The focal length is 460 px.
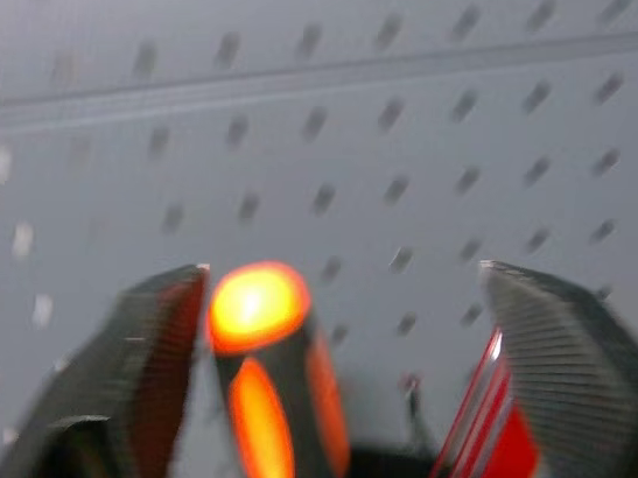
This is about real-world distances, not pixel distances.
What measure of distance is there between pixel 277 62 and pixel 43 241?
0.357ft

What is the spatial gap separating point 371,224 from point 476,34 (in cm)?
8.0

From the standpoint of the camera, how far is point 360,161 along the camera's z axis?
175 millimetres

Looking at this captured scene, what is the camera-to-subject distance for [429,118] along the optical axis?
0.175 meters

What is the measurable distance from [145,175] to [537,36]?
0.154 m

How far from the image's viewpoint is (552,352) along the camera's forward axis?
0.255 ft

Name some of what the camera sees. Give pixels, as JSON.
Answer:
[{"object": "screwdriver", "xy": [263, 308]}]

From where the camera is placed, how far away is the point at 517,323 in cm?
9.1

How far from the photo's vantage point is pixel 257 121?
166mm

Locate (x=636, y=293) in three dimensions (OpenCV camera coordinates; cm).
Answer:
(14.2, 2.4, 20.7)

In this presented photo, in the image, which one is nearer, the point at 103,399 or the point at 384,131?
the point at 103,399

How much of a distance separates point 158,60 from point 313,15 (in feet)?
0.184

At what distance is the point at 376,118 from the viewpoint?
0.172 meters

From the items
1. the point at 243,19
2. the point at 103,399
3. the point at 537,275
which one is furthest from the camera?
the point at 243,19

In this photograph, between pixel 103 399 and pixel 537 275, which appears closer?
pixel 103 399

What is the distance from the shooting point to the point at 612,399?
64mm

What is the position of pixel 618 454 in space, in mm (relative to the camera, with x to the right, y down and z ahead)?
(41, 29, 63)

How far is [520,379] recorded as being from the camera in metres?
0.088
